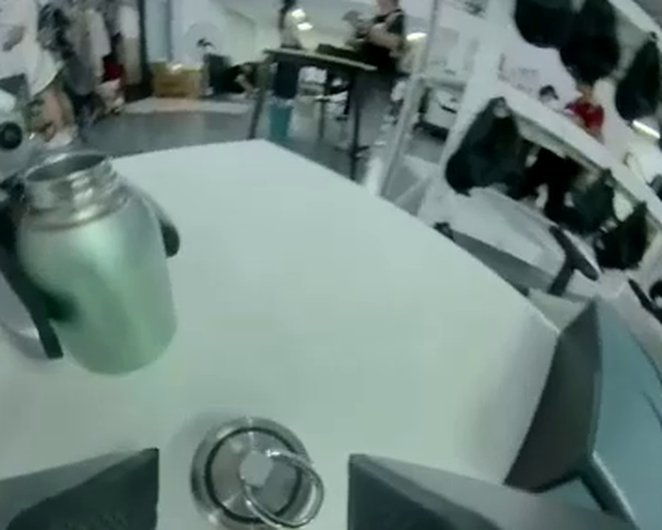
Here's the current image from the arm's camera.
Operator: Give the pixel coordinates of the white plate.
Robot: I don't see a white plate.
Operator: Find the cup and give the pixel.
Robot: (93, 281)
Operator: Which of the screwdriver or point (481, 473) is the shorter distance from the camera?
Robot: I can't find the screwdriver in this picture.
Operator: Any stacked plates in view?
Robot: no
